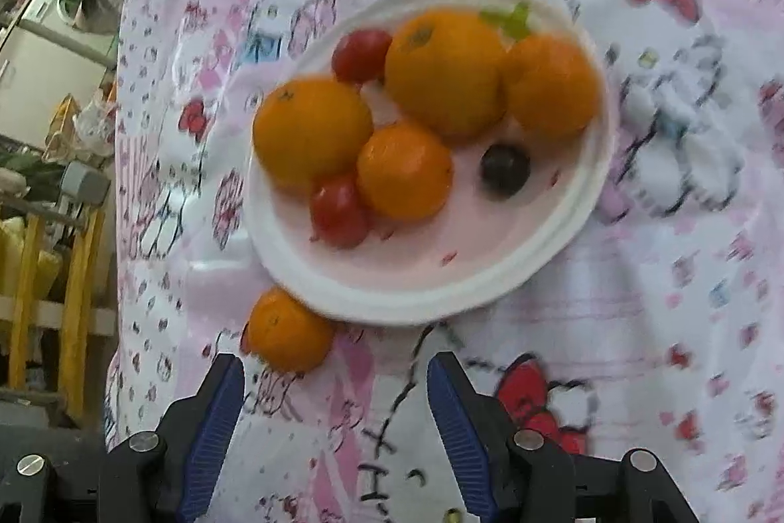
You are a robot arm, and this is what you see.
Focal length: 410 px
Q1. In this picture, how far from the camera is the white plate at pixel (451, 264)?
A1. 171 millimetres

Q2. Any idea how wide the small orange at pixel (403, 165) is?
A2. 42 millimetres

